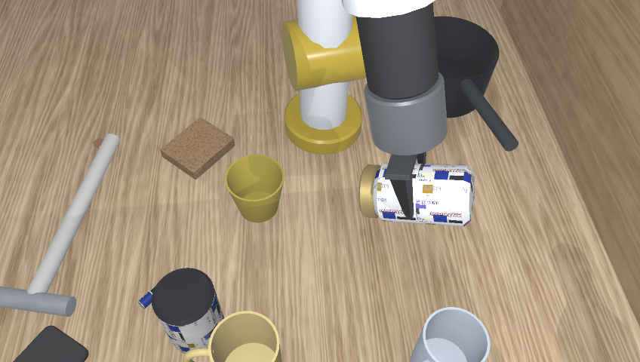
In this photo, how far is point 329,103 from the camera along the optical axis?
84.7 cm

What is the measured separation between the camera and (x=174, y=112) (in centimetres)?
96.1

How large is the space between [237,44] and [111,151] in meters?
0.349

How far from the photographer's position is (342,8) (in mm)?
720

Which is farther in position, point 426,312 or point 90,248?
point 90,248

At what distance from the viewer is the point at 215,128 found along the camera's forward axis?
911mm

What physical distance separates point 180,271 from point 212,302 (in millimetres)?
58

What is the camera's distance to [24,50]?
1.057 metres

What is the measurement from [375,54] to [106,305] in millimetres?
538

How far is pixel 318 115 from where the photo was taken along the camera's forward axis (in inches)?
34.22

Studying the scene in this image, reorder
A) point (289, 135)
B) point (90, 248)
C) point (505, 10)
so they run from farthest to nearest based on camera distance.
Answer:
point (505, 10)
point (289, 135)
point (90, 248)

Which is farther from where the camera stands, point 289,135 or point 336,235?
point 289,135

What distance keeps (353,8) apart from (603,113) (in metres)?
0.708

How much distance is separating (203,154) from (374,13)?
0.544 meters

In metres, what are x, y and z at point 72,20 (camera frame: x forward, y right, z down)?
(1.115, -0.515, -0.334)

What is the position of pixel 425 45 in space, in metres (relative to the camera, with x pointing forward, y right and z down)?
(0.418, 0.082, -0.106)

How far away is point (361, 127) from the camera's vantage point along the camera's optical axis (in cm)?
92.5

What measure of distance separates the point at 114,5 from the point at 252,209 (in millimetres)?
654

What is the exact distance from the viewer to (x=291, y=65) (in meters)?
0.796

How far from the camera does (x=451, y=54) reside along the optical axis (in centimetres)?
104.4

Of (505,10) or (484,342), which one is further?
(505,10)

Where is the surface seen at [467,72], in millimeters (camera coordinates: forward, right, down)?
(1031, 284, -210)

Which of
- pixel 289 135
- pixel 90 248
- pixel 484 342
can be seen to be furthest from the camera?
pixel 289 135
